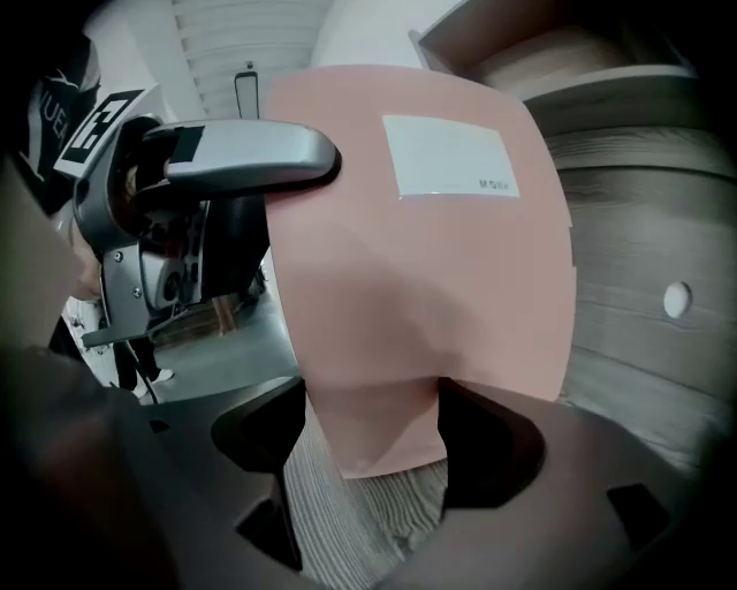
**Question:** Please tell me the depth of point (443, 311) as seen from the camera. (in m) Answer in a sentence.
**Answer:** Point (443, 311) has a depth from the camera of 0.079 metres.

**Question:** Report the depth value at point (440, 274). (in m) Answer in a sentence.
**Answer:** Point (440, 274) lies at roughly 0.077 metres from the camera.

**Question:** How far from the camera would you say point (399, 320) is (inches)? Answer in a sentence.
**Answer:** The camera is separated from point (399, 320) by 3.1 inches.

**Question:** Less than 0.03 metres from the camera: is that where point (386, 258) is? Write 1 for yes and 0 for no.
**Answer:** 0

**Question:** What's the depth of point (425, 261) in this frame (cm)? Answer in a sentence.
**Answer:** Looking through the camera, point (425, 261) is about 7.6 centimetres away.

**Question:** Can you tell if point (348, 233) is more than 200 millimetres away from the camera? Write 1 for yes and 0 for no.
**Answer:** 0

